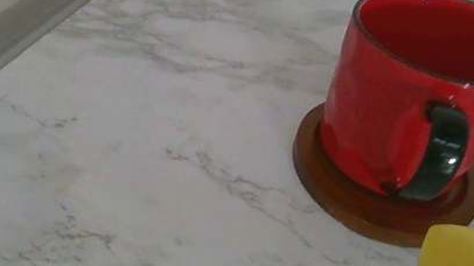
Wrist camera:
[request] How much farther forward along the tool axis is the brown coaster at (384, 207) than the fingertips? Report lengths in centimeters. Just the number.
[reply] 11.9
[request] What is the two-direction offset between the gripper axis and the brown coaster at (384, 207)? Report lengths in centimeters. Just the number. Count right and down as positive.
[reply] [10.4, 9.5]
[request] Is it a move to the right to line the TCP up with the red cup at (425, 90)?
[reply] yep
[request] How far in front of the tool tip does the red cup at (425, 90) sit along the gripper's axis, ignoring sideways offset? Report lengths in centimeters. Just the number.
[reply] 10.8
